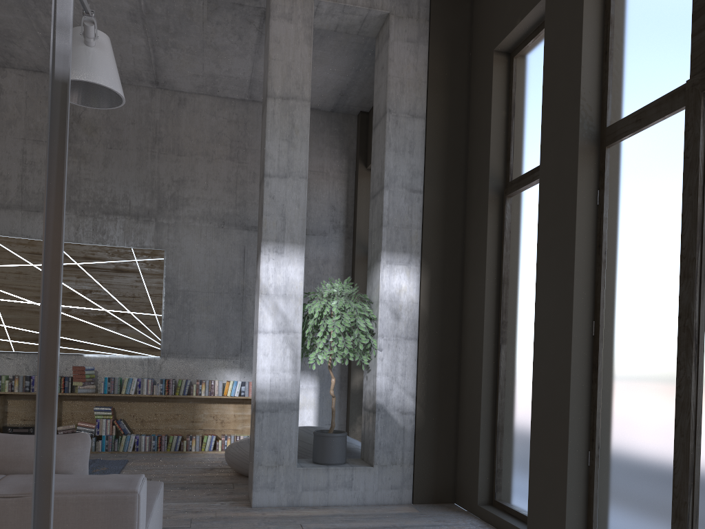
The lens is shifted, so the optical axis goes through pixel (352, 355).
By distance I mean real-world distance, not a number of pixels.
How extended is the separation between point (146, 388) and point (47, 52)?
4.46 meters

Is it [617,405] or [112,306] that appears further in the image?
[112,306]

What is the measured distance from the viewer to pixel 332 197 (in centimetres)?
916

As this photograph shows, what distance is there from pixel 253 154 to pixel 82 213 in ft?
8.32

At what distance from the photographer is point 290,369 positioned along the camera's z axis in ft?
18.4

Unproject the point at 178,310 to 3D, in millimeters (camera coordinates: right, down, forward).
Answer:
(-2488, -637, 8642)

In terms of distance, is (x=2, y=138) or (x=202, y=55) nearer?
(x=202, y=55)

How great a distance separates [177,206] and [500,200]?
4994mm

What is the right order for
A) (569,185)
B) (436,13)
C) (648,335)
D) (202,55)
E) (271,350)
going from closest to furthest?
(648,335), (569,185), (271,350), (436,13), (202,55)

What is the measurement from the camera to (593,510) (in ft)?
13.6

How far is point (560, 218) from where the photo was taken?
4.37 metres

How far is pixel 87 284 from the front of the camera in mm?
8324

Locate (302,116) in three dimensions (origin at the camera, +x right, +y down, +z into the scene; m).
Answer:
(-0.46, -2.23, 5.62)

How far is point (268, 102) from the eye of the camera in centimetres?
555

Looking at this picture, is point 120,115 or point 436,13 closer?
point 436,13

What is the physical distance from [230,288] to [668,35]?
21.0 ft

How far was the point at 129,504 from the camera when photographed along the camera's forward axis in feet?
8.77

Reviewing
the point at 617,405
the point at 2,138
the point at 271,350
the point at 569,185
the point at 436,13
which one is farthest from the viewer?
the point at 2,138

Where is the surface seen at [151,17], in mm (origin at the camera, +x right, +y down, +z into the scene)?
(-2244, -3777, 6751)

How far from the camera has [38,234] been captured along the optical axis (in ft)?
26.9

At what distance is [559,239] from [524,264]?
0.86 meters

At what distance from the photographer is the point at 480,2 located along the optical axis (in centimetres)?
585

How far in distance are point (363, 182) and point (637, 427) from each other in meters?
6.33
